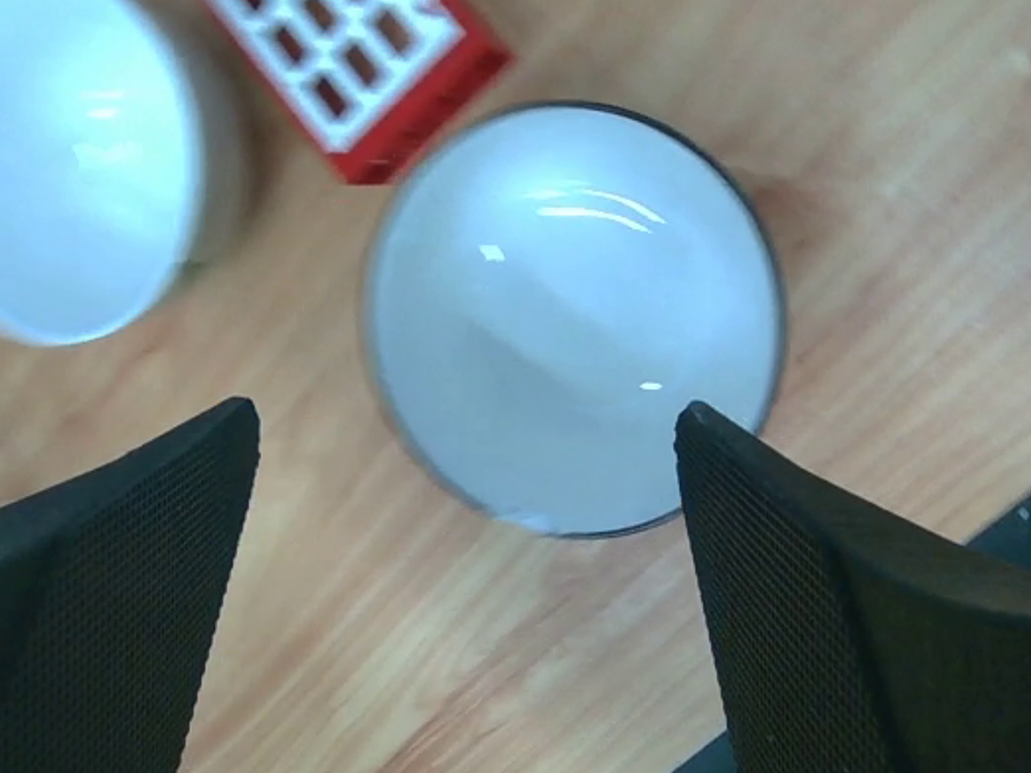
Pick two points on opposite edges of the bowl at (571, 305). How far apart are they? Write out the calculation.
Actual span ≈ 11.0 cm
Edge pixels: (423, 462), (716, 169)
Span in the image = √((716 - 423)² + (462 - 169)²) = 414 px
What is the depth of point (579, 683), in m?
0.30
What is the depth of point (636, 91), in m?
0.27
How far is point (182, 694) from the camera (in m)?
0.12
